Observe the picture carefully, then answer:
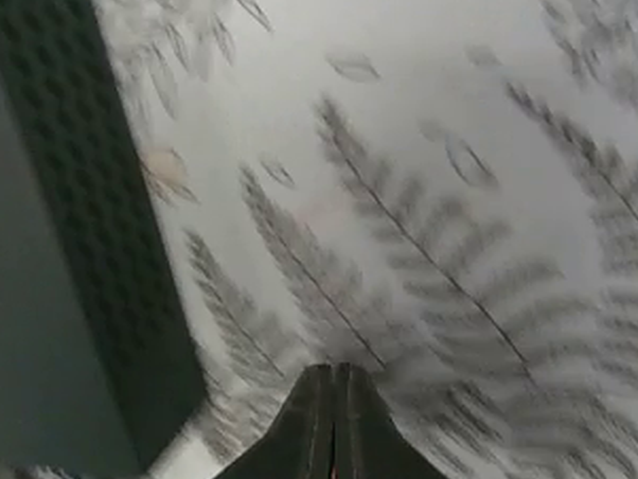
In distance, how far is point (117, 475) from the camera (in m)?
0.15

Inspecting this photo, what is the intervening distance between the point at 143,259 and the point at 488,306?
61 millimetres

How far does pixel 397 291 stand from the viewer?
5.51 inches

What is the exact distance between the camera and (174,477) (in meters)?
0.18

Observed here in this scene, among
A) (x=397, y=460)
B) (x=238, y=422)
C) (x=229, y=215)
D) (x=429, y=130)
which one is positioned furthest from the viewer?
(x=238, y=422)

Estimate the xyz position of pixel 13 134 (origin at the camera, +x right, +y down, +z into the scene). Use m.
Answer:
(-0.045, -0.015, 0.124)

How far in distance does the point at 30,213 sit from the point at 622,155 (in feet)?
0.29

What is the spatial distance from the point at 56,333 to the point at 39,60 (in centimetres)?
4.4

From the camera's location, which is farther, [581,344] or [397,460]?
[581,344]

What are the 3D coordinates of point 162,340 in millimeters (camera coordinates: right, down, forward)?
(-29, 18, 153)

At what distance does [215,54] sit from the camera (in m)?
0.13

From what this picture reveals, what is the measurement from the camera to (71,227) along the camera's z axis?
0.13 metres

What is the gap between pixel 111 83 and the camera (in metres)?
0.14

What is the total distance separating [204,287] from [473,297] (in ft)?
0.17

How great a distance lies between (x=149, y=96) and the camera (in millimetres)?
142

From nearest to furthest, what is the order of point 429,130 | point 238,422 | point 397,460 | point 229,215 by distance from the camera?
point 397,460
point 429,130
point 229,215
point 238,422

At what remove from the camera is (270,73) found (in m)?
0.13

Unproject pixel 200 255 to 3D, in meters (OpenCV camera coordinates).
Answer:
(-0.021, 0.003, 0.152)

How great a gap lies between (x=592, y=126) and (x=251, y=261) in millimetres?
63

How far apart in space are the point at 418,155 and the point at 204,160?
38mm

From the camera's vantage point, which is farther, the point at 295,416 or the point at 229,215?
the point at 229,215

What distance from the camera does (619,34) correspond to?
110 mm
